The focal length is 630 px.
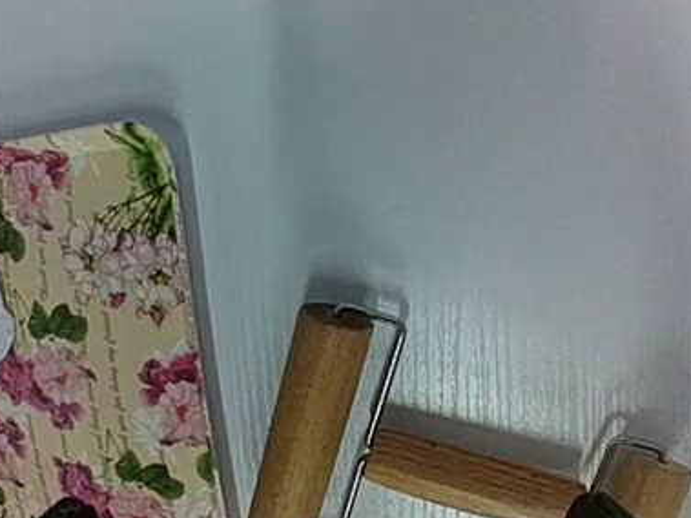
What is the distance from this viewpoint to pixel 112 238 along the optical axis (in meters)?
0.271

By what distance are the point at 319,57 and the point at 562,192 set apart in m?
0.111

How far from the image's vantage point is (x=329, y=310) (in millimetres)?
247

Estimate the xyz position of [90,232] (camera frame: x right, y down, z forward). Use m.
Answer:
(-0.117, -0.011, 0.273)

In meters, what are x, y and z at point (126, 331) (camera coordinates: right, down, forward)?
(-0.100, 0.034, 0.276)

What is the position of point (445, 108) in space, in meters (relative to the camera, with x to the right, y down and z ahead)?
(0.039, -0.058, 0.238)

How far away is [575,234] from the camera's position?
23.6 cm

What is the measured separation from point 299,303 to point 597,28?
0.165 meters

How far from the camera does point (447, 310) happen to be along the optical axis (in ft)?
0.819

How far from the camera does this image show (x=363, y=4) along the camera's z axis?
0.780ft

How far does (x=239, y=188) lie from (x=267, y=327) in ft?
0.196

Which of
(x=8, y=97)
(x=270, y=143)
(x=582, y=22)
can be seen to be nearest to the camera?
(x=582, y=22)

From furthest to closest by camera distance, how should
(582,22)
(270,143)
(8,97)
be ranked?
(8,97) → (270,143) → (582,22)

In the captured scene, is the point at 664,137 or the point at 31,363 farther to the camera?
the point at 31,363

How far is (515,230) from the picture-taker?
0.240 metres

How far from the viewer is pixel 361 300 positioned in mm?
256

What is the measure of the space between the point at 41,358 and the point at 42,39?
6.19 inches

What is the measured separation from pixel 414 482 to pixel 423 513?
0.126 feet

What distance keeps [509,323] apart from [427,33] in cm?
12.0

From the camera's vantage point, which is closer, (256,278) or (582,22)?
(582,22)

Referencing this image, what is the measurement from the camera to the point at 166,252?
26.8 cm

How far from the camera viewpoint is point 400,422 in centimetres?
26.0

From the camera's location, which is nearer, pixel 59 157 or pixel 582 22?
pixel 582 22
